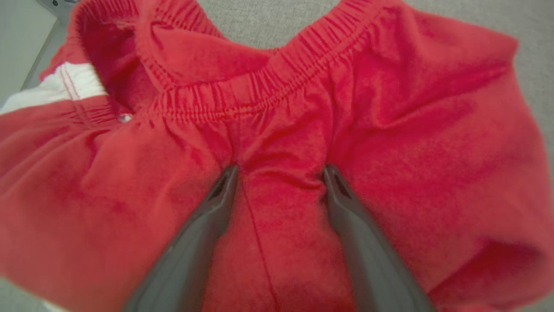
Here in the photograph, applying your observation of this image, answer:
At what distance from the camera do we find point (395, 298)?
55mm
